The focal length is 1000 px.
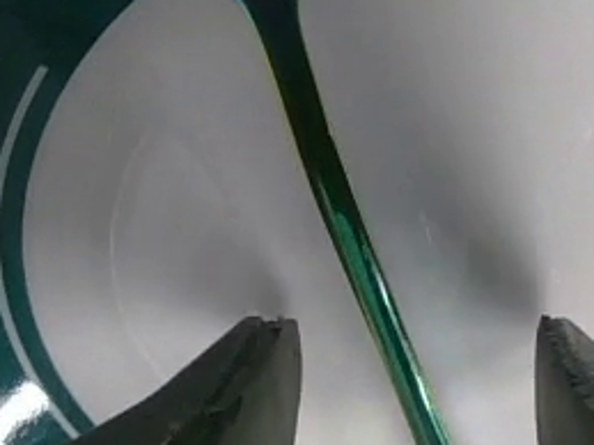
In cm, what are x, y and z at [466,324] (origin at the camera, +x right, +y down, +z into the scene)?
(2.7, 1.6, 15.6)

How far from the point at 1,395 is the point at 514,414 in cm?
8.3

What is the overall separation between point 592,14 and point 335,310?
0.062m

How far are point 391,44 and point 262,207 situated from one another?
0.032 m

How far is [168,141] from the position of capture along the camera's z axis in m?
0.135

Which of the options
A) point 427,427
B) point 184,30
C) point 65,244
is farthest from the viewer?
point 427,427

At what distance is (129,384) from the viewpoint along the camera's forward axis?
0.166 metres

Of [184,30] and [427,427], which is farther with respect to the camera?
[427,427]

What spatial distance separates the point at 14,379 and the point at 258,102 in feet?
0.206

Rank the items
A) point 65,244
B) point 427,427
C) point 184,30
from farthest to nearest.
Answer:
point 427,427, point 65,244, point 184,30

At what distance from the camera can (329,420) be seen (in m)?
0.172

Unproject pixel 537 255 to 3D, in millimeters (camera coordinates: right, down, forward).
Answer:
(36, 5, 146)

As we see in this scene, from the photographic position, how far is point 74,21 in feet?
0.388

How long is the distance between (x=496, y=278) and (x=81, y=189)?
6.1 centimetres

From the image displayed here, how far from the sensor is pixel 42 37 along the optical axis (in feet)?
0.391

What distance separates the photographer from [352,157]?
13.6 centimetres

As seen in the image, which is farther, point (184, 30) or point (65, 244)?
point (65, 244)

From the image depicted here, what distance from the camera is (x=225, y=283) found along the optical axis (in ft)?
0.499

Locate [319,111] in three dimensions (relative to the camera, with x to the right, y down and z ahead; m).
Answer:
(0.003, -0.014, 0.130)

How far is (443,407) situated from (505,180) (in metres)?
0.049

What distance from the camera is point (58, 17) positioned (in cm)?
11.7

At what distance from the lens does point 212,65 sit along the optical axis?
126 millimetres
